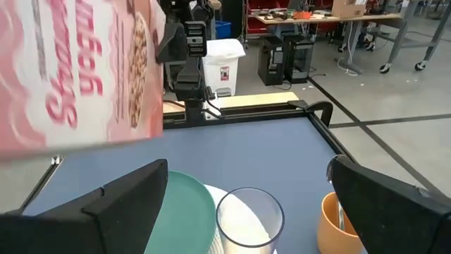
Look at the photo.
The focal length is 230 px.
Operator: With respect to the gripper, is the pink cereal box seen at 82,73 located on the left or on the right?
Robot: Left, no doubt.
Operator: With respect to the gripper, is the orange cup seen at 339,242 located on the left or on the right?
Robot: Right, no doubt.
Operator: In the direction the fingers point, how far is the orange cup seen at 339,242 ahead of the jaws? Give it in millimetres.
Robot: Still 155 mm.
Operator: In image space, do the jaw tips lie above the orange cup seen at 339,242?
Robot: Yes.
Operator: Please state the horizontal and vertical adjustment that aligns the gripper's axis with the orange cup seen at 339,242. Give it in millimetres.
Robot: Move 157 mm to the right and 218 mm down.
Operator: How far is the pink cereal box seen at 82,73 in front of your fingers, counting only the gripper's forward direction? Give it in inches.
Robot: About 2.3 in along the axis.
